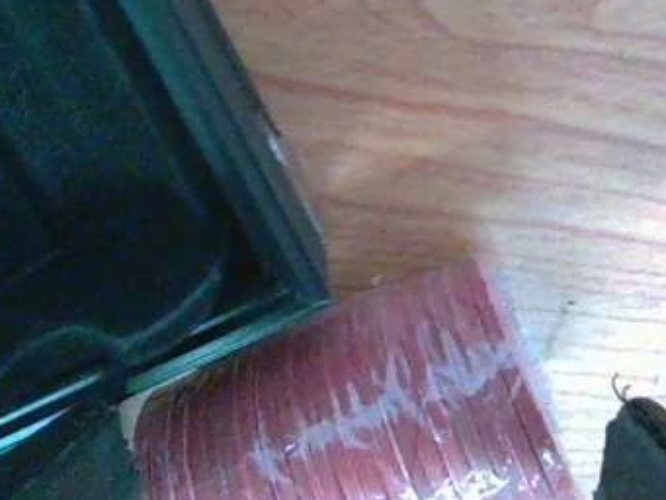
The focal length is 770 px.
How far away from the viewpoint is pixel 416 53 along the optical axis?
0.115 m

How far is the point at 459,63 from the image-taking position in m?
0.116

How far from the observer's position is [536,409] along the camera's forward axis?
99 millimetres

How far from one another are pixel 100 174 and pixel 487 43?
61 mm

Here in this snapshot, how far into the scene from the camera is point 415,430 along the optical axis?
10.1 cm

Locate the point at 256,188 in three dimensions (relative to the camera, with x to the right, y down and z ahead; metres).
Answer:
(-0.009, -0.007, 0.089)

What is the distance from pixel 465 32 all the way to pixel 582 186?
3.3 cm

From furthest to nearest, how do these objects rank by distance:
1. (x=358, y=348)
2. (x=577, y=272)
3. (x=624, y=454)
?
1. (x=577, y=272)
2. (x=358, y=348)
3. (x=624, y=454)

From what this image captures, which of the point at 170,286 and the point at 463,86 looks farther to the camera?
the point at 463,86

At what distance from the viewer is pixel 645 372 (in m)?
0.138

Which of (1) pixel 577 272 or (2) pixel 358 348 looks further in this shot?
(1) pixel 577 272

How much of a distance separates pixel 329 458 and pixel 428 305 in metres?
0.025

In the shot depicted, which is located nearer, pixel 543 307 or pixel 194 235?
pixel 194 235

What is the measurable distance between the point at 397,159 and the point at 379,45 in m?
0.018

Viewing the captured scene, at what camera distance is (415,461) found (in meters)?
0.100

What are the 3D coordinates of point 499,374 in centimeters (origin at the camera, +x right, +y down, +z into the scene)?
(2.2, 1.6, 10.1)

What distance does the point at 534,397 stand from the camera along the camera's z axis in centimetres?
10.0

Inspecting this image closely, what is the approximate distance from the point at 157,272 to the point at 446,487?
4.5 centimetres

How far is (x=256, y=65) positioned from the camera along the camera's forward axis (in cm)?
11.6

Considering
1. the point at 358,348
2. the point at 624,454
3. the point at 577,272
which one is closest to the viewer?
the point at 624,454

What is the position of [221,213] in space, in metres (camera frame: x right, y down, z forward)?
(-0.014, -0.005, 0.096)

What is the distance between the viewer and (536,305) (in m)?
0.133
